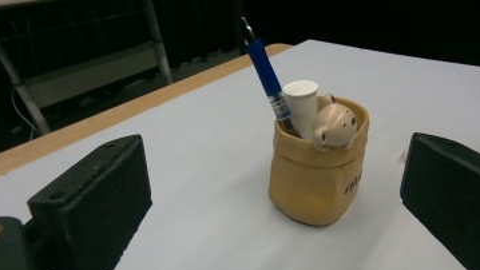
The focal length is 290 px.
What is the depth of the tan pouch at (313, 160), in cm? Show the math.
Actual size ≈ 6.9 cm
Opposite edges: (273, 156), (362, 165)
Size in pixels = √((362 - 273)² + (165 - 156)²) = 89 px
Distance = focal length × actual size / size in pixels = 290 × 6.9 / 89 = 22.5 cm
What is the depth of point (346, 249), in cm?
21.7
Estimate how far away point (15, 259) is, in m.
0.05
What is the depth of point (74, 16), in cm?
169.2
